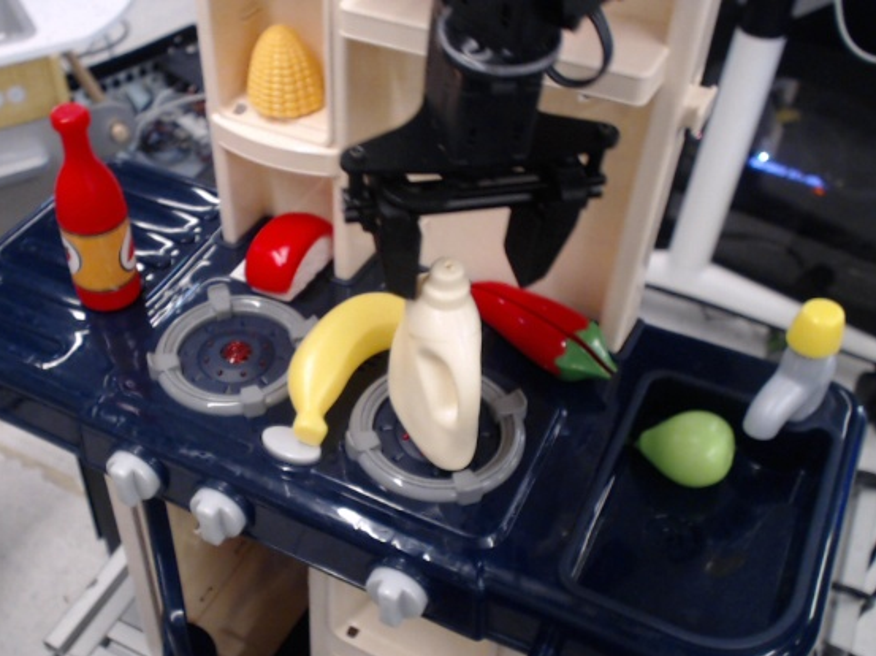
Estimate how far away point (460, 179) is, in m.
0.364
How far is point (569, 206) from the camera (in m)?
0.363
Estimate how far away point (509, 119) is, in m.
0.329
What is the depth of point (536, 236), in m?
0.377
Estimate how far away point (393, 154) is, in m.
0.343
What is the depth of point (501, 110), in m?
0.325
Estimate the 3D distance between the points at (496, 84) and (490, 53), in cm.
1.3
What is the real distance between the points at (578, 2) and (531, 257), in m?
0.112
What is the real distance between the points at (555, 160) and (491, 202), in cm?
2.8
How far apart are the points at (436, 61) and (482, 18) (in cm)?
4.2
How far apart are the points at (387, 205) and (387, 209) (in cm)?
0.2
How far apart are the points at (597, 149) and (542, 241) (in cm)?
4.1
